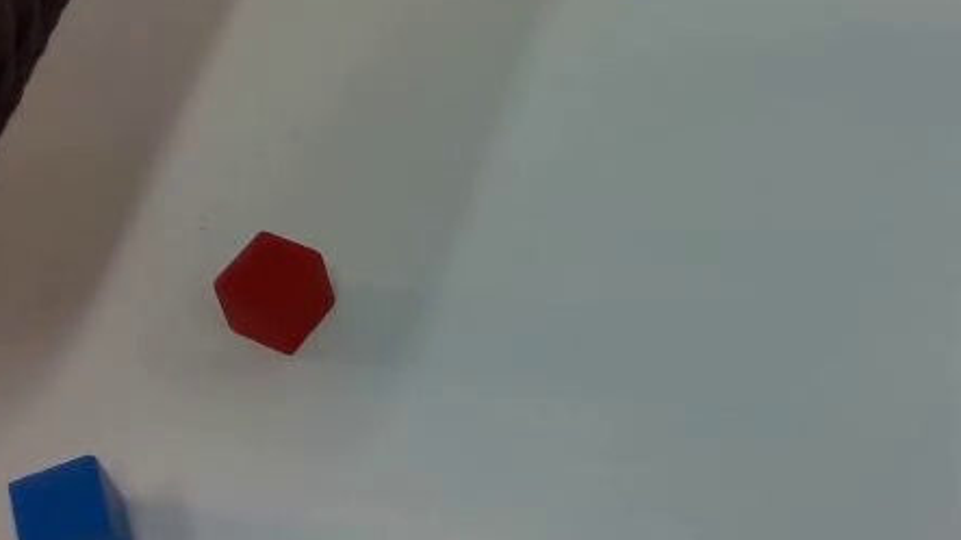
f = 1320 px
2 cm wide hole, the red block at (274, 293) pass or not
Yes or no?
no
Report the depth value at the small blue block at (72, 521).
41.7 cm
